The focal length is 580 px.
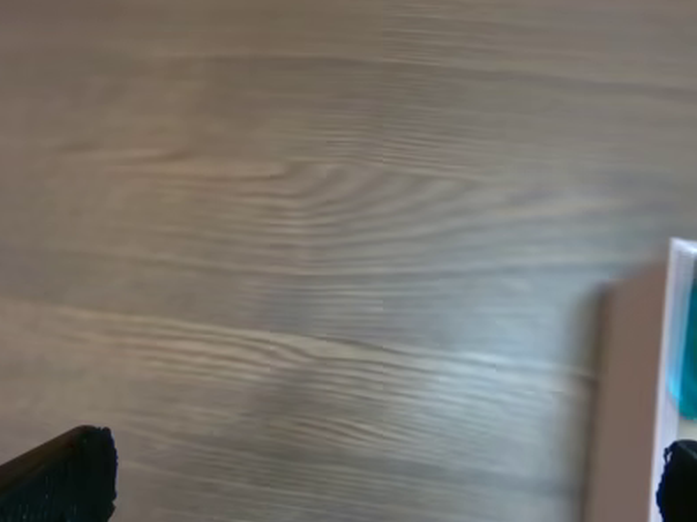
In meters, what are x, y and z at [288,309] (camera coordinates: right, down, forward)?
(-0.040, 0.033, 0.390)

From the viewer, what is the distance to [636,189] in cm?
38.6

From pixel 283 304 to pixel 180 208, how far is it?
10.3 centimetres

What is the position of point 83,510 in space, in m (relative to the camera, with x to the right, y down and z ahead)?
(-0.040, 0.038, 0.090)

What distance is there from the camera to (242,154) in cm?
42.1

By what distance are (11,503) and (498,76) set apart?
1.349ft

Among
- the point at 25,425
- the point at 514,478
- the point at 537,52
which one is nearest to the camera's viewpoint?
the point at 514,478

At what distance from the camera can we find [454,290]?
0.38m

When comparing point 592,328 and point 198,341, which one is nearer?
point 592,328

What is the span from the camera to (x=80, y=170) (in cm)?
43.0

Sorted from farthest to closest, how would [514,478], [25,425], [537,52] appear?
1. [537,52]
2. [25,425]
3. [514,478]

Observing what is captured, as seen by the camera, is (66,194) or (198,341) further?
(66,194)

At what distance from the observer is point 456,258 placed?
1.270ft

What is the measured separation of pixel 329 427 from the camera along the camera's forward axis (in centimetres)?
36.9

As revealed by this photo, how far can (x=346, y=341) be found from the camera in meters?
0.38

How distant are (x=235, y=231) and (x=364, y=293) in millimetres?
101

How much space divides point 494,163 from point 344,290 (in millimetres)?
139

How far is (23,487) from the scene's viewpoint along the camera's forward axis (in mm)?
76

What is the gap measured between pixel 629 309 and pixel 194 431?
278mm

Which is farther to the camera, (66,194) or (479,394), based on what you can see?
(66,194)

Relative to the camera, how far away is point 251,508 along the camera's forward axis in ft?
1.19

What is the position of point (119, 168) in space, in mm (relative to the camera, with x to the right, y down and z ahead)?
(-167, -68, 428)

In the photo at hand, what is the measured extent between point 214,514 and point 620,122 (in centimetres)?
38.2
